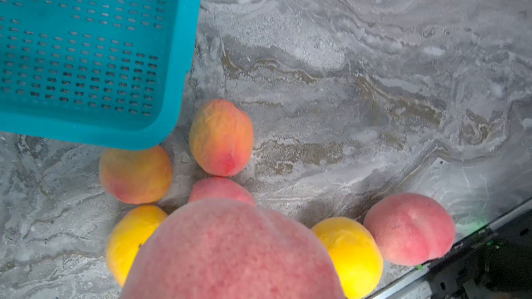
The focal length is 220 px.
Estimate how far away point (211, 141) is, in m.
0.20
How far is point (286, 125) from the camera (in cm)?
28.2
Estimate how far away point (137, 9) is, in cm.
25.8
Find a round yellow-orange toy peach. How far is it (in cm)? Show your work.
Pixel: (222, 130)
Opposite edges: (190, 131), (253, 145)
Size in pixels = sqrt((253 - 190)**2 + (145 - 131)**2) = 65 px
True size ~ 6.3 cm
Distance from the camera = focal length * true size / size in pixels = 220 * 6.3 / 65 = 21.3 cm
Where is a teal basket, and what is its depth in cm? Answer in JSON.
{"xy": [72, 68], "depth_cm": 25.1}
